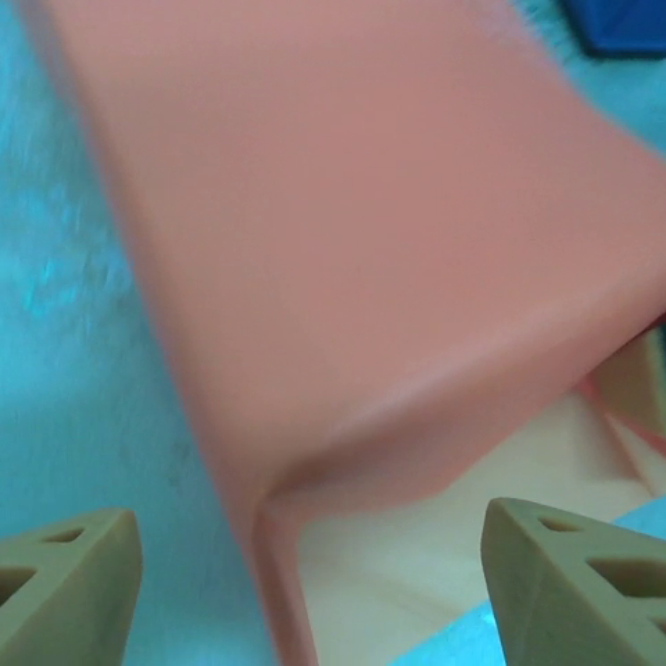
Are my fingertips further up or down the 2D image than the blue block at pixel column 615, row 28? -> In the 2D image, the fingertips appear further down.
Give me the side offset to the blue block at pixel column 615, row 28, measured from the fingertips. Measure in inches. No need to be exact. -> To be in line with the blue block at pixel column 615, row 28, the fingertips should slide 6 inches right.
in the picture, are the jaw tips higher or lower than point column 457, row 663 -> The jaw tips are higher in the picture.
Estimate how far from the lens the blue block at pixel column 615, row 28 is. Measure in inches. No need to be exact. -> Relative to the camera, the blue block at pixel column 615, row 28 sits at a depth of 11 inches.
